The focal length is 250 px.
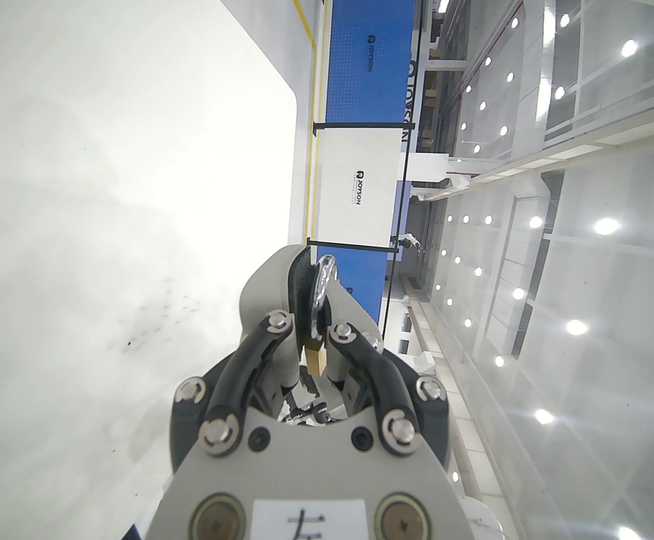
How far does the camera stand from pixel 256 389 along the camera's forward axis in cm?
7.6

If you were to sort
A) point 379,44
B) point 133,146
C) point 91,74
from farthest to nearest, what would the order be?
point 379,44 → point 133,146 → point 91,74

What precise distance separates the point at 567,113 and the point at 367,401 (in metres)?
5.888

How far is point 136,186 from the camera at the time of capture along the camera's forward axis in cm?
20.7

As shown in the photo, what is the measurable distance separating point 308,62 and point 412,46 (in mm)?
1085

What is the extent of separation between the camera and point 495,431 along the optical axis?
452.7 centimetres

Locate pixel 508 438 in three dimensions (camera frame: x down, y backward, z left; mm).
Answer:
(3107, -4215, -3518)

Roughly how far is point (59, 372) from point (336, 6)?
3.584 meters

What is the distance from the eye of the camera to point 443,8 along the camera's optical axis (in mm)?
4626

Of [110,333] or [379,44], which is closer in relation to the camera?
[110,333]

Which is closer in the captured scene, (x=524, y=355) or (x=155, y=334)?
(x=155, y=334)

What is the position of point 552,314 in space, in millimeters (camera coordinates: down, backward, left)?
(760, -3933, -3985)

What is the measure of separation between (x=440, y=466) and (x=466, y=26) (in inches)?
328.92

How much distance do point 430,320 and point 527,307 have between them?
276.2 centimetres

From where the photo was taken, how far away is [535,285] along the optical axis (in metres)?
4.353

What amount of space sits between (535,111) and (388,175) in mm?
3647

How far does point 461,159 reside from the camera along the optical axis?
5352 mm

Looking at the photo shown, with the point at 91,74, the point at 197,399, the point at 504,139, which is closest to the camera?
the point at 197,399

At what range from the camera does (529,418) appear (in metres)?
3.990

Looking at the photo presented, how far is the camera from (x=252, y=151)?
387 millimetres

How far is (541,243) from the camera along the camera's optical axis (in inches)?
168.61

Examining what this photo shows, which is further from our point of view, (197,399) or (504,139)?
(504,139)

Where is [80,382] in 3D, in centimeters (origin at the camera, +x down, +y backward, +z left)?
(9.0, -18.3, 19.1)
